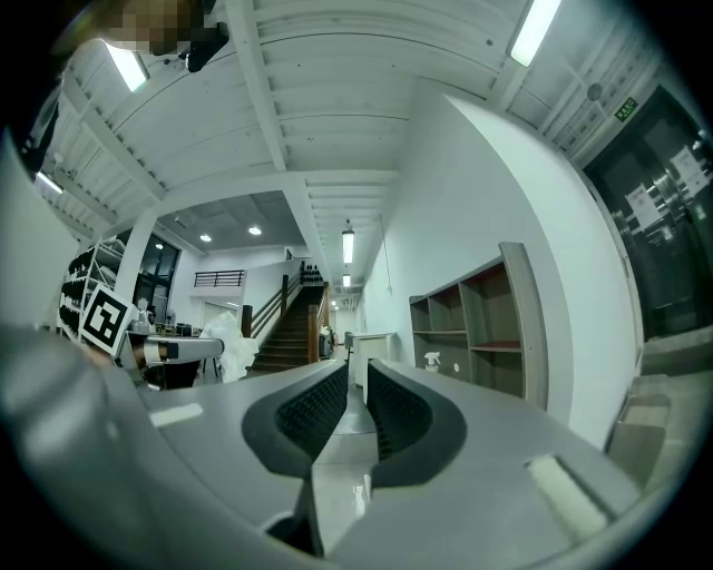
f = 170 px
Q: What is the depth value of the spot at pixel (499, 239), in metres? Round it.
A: Roughly 0.55 metres
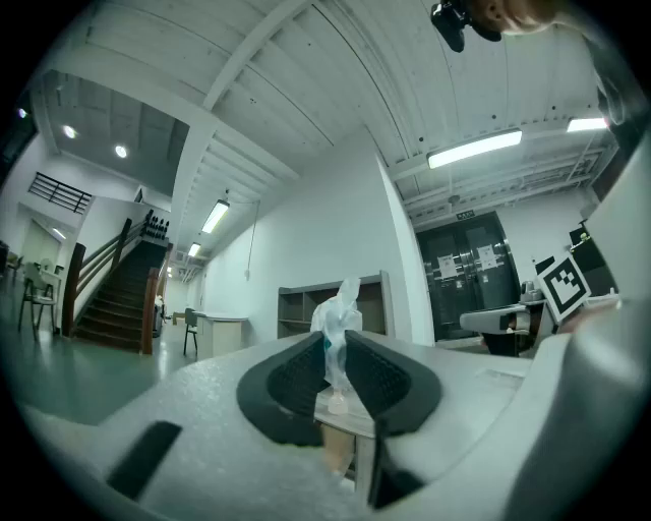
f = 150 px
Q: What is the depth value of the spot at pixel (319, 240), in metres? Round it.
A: Roughly 1.27 metres
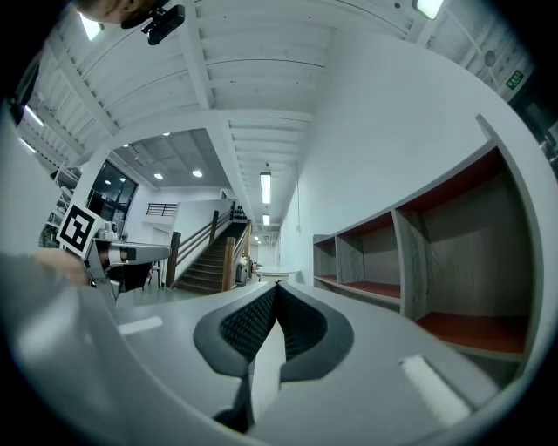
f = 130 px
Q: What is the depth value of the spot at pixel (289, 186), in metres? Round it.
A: Roughly 2.90 metres
